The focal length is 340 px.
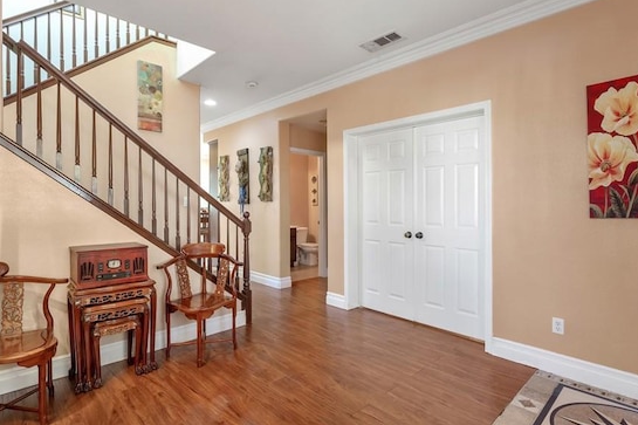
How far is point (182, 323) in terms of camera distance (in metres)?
3.22

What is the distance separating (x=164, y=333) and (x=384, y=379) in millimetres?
1990

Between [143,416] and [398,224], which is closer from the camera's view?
[143,416]

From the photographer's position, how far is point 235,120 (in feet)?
19.1

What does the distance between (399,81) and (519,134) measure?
1335 millimetres

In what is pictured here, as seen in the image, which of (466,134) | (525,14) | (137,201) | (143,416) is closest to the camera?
(143,416)

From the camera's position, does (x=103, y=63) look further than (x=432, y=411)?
Yes

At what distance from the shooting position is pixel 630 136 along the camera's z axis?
88.3 inches

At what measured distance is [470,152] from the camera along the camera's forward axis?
3.17 m

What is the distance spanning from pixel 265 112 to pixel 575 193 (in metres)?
4.13

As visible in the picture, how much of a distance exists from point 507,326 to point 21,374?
3698 mm

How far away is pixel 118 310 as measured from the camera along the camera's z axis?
96.5 inches

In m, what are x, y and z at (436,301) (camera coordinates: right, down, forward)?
(1.20, 0.91, 3.47)

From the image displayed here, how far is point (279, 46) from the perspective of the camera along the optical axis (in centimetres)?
327

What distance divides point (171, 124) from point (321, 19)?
222 cm

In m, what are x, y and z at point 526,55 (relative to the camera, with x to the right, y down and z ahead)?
(1.67, -1.26, 2.69)

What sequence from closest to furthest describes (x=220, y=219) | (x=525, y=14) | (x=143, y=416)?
1. (x=143, y=416)
2. (x=525, y=14)
3. (x=220, y=219)

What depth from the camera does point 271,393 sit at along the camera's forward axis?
2317 mm

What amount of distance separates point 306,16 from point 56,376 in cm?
341

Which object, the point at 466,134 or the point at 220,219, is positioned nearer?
the point at 466,134

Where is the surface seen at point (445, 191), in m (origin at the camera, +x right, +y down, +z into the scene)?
(1.26, -0.21, 3.36)

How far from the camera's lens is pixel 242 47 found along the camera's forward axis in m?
3.27

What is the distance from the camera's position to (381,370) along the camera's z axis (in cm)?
264
